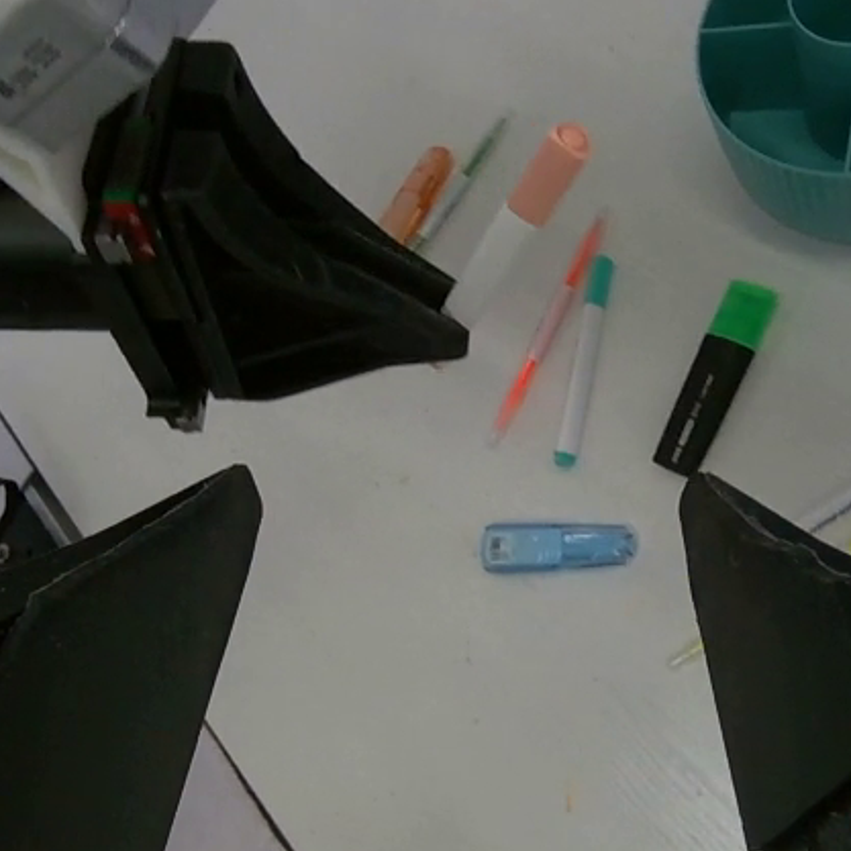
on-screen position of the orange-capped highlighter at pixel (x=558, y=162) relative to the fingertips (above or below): Above
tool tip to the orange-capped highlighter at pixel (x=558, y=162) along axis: 10.7 cm
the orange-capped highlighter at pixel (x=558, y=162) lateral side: Right
